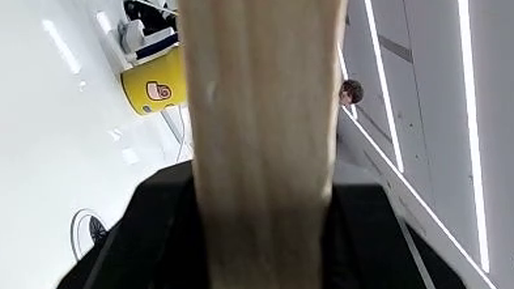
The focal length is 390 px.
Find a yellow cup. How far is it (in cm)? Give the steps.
Position in the image: (153, 85)
Endpoints: (149, 60), (164, 106)
Span in pixels = √((164 - 149)² + (106 - 60)²) = 48 px
Physical span ≈ 6.5 cm
Distance from the camera = focal length · physical span / span in pixels = 390 · 6.5 / 48 = 52.8 cm
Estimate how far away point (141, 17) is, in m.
0.725
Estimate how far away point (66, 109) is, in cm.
35.7
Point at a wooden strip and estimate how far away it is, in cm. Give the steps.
Position in the image: (258, 37)
Endpoints: (198, 198), (328, 198)
Span in pixels = 328 - 198 = 130 px
Physical span ≈ 2.3 cm
Distance from the camera = focal length · physical span / span in pixels = 390 · 2.3 / 130 = 6.9 cm
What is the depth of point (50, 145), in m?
0.309
